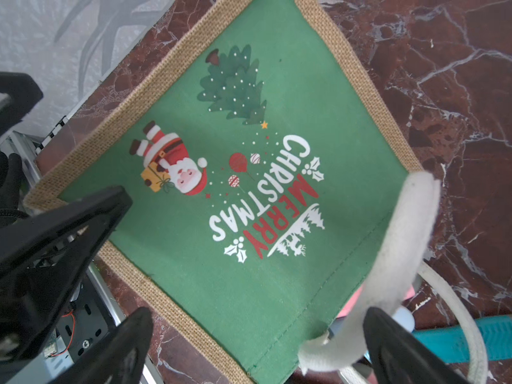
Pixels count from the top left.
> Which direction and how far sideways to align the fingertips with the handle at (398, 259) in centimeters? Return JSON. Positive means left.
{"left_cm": -6.8}
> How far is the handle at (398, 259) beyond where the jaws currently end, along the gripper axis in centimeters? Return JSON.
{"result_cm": 1.8}
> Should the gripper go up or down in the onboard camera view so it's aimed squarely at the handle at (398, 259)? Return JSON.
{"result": "up"}
